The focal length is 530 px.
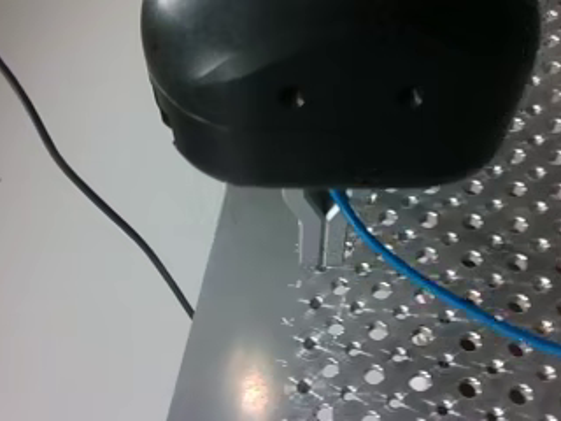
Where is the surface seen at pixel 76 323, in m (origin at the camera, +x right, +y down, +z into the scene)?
(-0.400, 0.222, 1.043)

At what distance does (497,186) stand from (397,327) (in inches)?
3.50

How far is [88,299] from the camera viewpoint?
3.486ft

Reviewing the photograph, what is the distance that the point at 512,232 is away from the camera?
25.9 cm

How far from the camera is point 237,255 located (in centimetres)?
28.1

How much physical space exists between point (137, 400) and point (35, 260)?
400mm

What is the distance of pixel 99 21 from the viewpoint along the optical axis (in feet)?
4.55

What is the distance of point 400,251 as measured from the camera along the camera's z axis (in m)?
0.26

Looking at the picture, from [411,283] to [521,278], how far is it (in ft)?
0.16

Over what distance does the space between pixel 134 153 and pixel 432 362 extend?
101.1 centimetres

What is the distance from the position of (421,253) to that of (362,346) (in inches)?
2.17

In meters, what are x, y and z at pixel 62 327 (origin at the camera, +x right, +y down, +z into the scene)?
(-0.429, 0.229, 1.046)

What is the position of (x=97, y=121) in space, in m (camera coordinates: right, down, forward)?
(-0.416, -0.201, 1.222)

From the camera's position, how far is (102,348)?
100.7cm

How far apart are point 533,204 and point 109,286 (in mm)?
942

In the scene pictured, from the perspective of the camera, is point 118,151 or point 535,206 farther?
point 118,151

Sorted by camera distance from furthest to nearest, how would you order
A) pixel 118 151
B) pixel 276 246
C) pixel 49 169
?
pixel 49 169
pixel 118 151
pixel 276 246

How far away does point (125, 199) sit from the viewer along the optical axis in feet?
3.61

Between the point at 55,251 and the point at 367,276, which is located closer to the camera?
the point at 367,276

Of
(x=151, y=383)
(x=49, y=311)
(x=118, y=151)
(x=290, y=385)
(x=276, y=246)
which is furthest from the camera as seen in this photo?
(x=118, y=151)

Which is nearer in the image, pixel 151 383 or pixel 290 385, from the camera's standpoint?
pixel 290 385

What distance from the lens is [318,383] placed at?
0.788 feet

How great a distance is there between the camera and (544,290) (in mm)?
240
